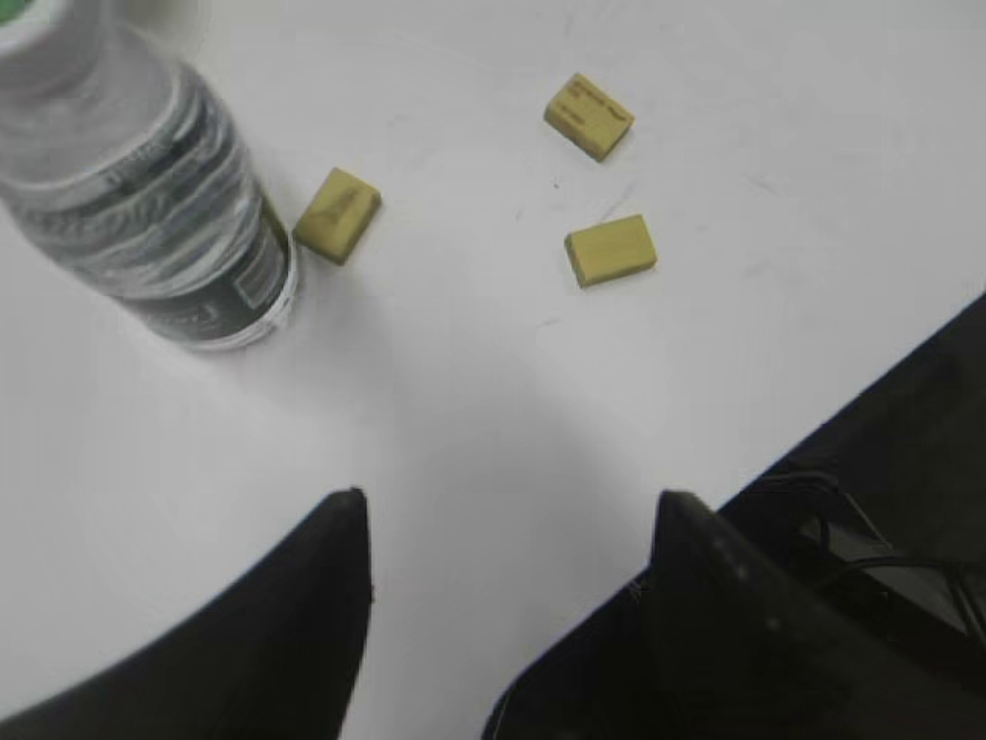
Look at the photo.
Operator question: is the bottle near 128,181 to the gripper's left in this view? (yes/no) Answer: Yes.
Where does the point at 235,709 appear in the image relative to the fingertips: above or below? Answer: Below.
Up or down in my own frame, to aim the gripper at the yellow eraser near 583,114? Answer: Up.
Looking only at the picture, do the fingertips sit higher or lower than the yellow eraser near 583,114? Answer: Lower.
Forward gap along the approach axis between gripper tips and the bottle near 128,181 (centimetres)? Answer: About 6.5 centimetres.
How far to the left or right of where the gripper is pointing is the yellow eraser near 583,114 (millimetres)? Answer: 32 millimetres to the right.
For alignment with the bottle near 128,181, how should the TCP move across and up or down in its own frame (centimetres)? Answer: 8.1 centimetres to the left, 4.9 centimetres up.
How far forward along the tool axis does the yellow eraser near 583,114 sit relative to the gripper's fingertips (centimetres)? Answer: About 21.8 centimetres.
